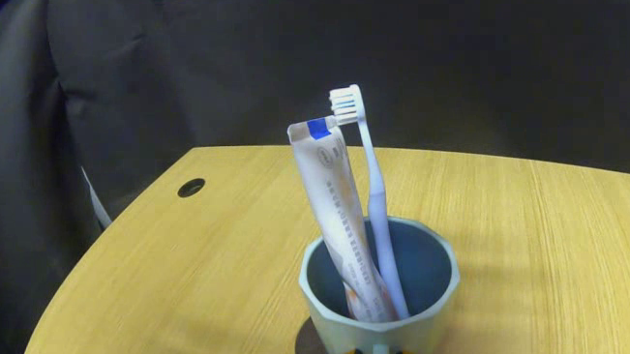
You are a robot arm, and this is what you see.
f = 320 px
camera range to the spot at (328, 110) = 477 millimetres
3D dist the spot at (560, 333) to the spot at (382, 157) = 340 millimetres
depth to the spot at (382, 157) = 435 millimetres
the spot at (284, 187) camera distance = 429 millimetres
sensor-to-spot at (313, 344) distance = 208 millimetres
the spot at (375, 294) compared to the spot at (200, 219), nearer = the spot at (375, 294)
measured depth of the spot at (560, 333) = 151 millimetres
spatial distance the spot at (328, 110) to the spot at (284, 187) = 155 millimetres
